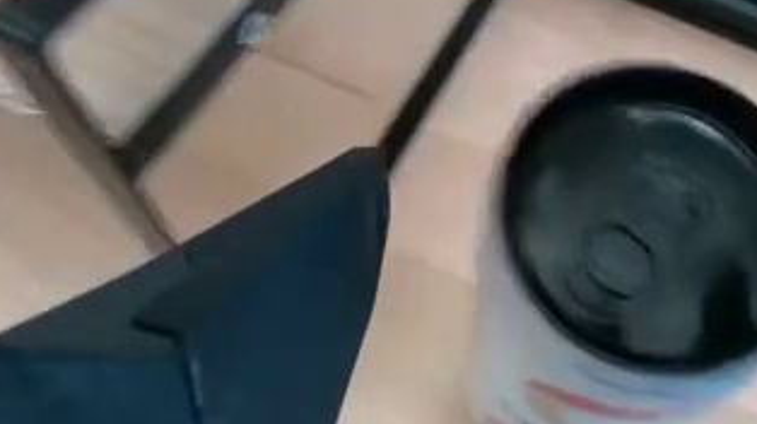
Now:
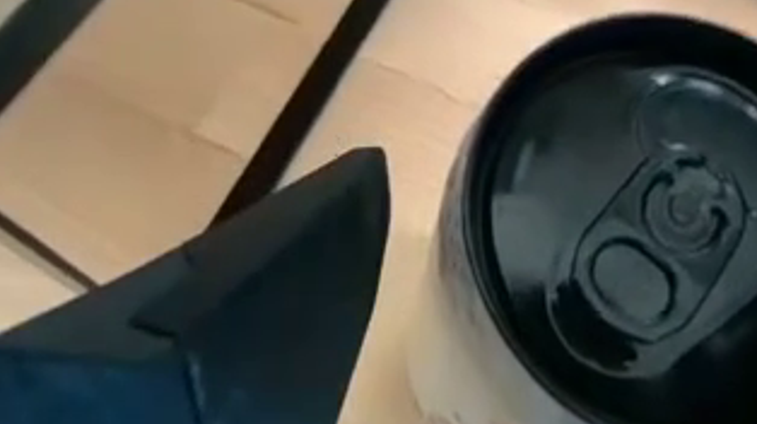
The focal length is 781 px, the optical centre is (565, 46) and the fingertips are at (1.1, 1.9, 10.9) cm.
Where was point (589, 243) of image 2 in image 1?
[589, 229]
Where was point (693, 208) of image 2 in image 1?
[669, 204]
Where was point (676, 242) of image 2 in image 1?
[654, 227]
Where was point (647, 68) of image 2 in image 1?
[639, 105]
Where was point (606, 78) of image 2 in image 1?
[606, 113]
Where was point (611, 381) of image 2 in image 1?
[605, 327]
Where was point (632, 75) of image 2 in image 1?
[627, 111]
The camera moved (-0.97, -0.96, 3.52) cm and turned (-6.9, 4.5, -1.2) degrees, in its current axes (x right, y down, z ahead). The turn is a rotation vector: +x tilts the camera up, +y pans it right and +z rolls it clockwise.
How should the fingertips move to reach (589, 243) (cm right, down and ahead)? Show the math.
Match in image 1: (589, 229)
Lens distortion: small
Without the rotation = (589, 229) rotated by (6.9, -4.5, 1.2) degrees = (525, 132)
Shift in y = 132 - 243 = -111 px
Pixels from centre = 132 - 46 = 86 px
Depth = (focal length · move down - pixels from centre · move ahead) / shift = (781 · (-0.96) - 86 · 3.52) / (-111) = (-749.76 - 302.72) / (-111) = -1052.48 / (-111) = 9.5 cm
Right of the camera = (x - centre x) · depth / focal length = (589 - 565) · 9.5 / 781 = 0.3 cm
Down from the camera = (y - centre y) · depth / focal length = (243 - 46) · 9.5 / 781 = 2.4 cm
Offset = (right, down, depth) - fingertips = (0.3, 2.4, 9.5) - (1.1, 1.9, 10.9) = (-0.8, 0.5, -1.4) cm
Is that point where the fingertips would close? yes
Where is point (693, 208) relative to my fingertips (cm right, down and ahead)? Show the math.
Match in image 1: (669, 204)
Lens distortion: small
Without the rotation = (669, 204) rotated by (6.9, -4.5, 1.2) degrees = (604, 109)
Shift in y = 109 - 208 = -99 px
Pixels from centre = 109 - 46 = 63 px
Depth = (focal length · move down - pixels from centre · move ahead) / shift = (781 · (-0.96) - 63 · 3.52) / (-99) = (-749.76 - 221.76) / (-99) = -971.52 / (-99) = 9.8 cm
Right of the camera = (x - centre x) · depth / focal length = (693 - 565) · 9.8 / 781 = 1.6 cm
Down from the camera = (y - centre y) · depth / focal length = (208 - 46) · 9.8 / 781 = 2.0 cm
Offset = (right, down, depth) - fingertips = (1.6, 2.0, 9.8) - (1.1, 1.9, 10.9) = (0.5, 0.1, -1.1) cm
Is that point where the fingertips would close? yes
